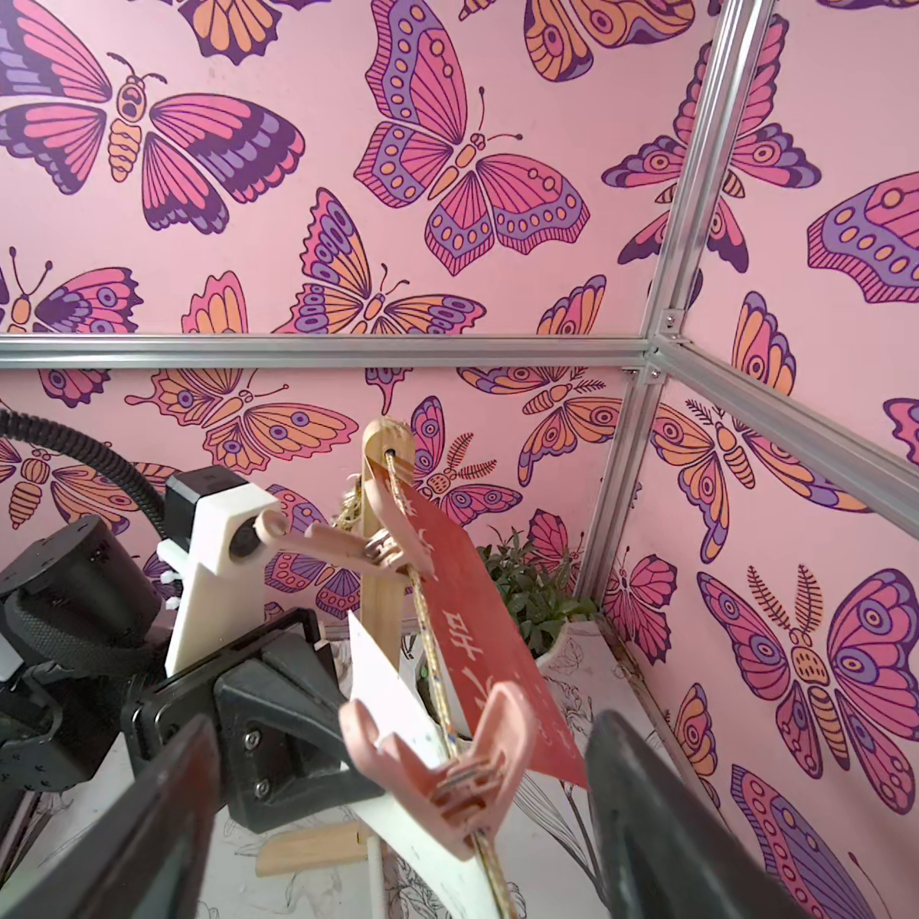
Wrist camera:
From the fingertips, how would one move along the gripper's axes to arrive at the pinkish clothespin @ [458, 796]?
To get to the pinkish clothespin @ [458, 796]: 0.5 inches to the right, 1.4 inches down and 0.5 inches forward.
